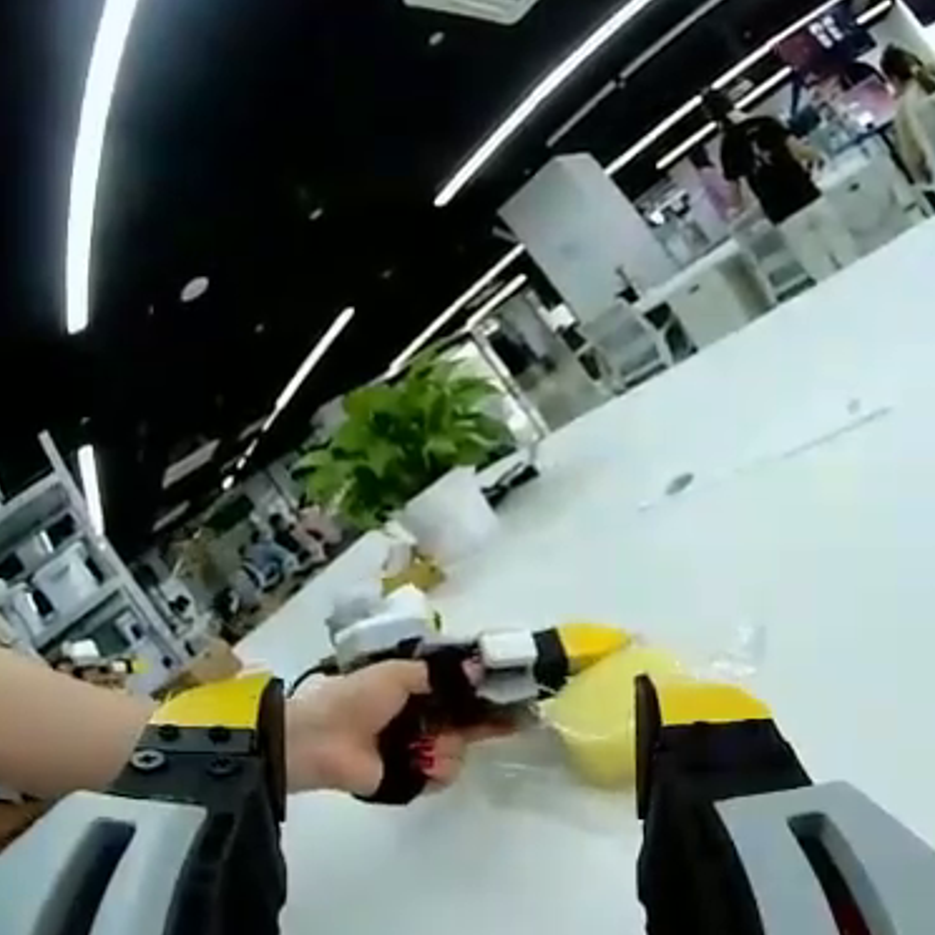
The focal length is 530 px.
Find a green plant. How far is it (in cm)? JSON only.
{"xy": [418, 426], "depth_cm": 85.8}
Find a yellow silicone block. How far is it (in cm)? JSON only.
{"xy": [591, 715], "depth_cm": 25.5}
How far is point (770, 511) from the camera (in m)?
0.367
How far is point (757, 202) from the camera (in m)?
2.228
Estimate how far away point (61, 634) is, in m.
1.804
